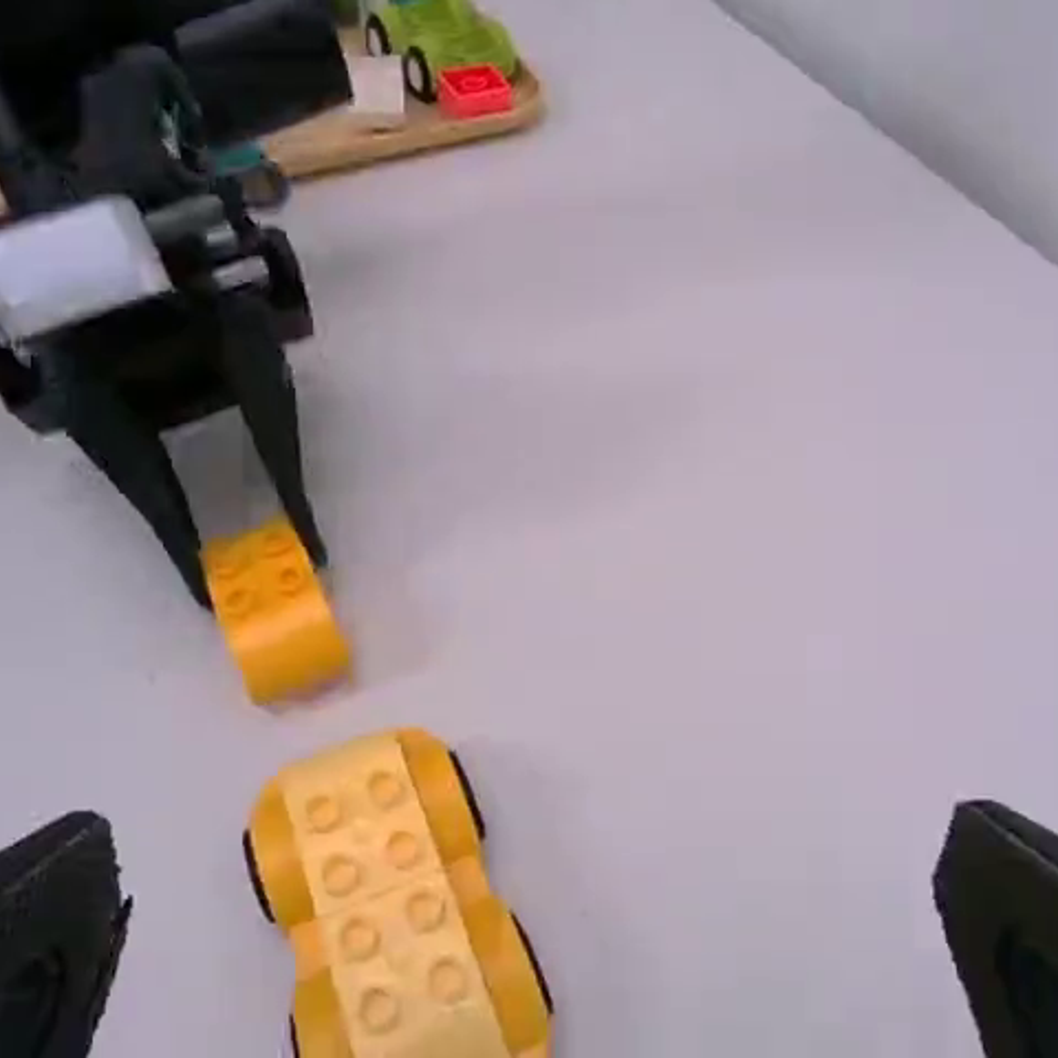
> If pixel size alone were used to judge real size, would that method underestimate or overestimate the yellow block located at (287, 644) relative to the dark wheel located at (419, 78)?
overestimate
> Suppose a cable pulls the yellow car and the dark wheel toward the lens at the same speed. Does the yellow car arrive first?
yes
